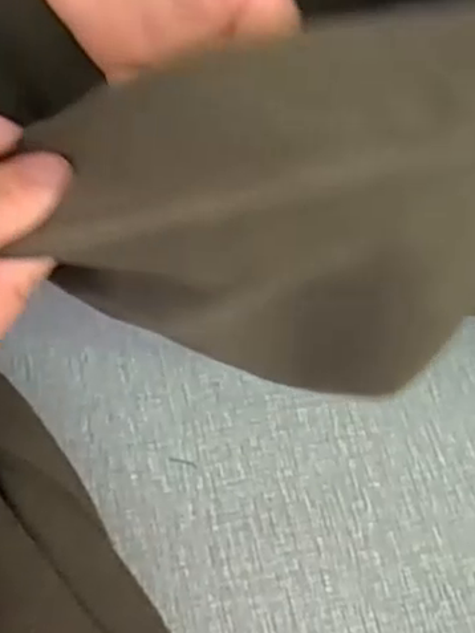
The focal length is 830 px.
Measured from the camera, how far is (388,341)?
0.259m

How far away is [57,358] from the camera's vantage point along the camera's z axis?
42.8 cm

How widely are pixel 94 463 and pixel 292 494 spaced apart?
0.095 meters

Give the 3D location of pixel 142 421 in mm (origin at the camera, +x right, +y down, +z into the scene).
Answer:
(-47, 52, 412)

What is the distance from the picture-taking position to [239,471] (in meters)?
0.399

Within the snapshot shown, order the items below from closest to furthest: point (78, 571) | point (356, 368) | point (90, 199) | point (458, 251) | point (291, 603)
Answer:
1. point (90, 199)
2. point (458, 251)
3. point (356, 368)
4. point (78, 571)
5. point (291, 603)

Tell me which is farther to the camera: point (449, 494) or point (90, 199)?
point (449, 494)

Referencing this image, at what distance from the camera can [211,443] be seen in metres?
0.407

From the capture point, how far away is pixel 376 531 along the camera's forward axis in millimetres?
386

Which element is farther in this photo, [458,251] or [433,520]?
[433,520]

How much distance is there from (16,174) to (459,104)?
11.7 centimetres

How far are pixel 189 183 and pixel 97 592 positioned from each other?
0.194 metres

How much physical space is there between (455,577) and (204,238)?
245 mm

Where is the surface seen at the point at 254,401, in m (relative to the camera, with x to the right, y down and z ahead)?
(0.009, 0.043, 0.420)

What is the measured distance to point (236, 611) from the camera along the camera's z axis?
36.5 cm

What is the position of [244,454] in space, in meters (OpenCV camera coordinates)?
(0.004, 0.067, 0.404)

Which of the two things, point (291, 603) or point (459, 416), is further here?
point (459, 416)

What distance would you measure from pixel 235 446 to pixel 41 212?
235mm

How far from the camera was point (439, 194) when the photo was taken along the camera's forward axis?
225 millimetres

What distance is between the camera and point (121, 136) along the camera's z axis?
192mm

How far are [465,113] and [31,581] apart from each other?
0.763 feet

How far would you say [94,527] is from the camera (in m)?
0.342

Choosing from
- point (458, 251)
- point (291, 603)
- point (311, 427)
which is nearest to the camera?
point (458, 251)
